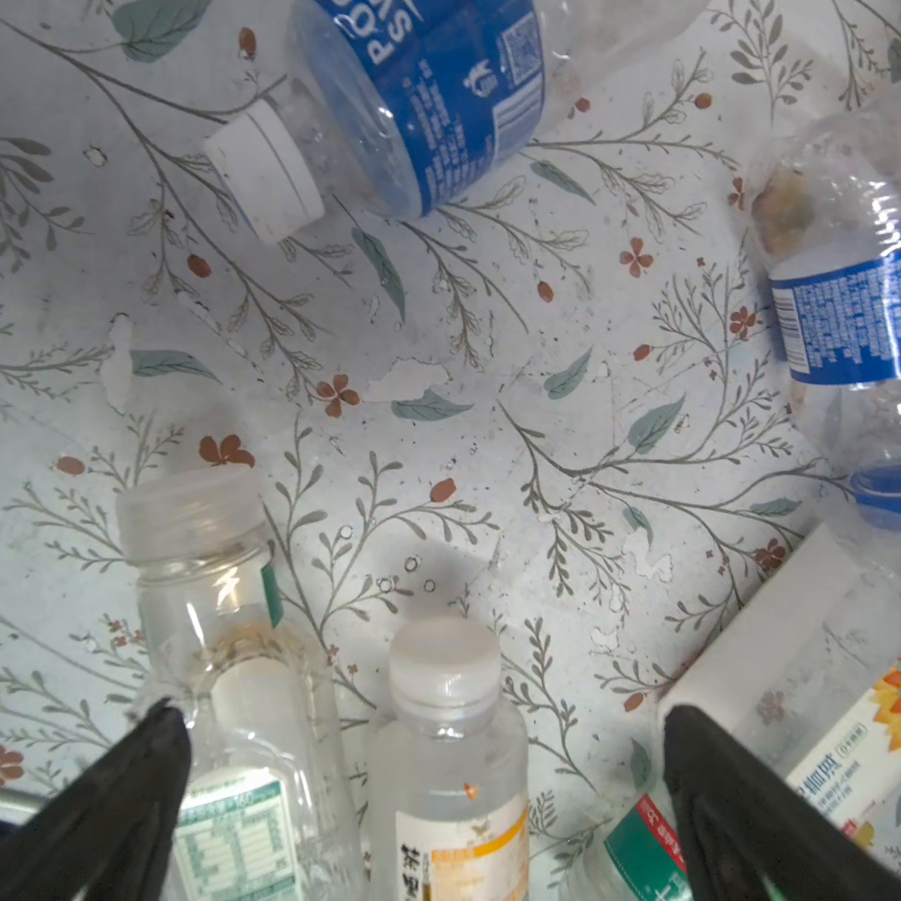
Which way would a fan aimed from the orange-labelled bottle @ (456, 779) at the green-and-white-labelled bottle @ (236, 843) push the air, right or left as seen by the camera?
Left
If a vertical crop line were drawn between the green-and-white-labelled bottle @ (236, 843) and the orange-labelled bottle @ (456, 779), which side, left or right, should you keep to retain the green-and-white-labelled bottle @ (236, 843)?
Left
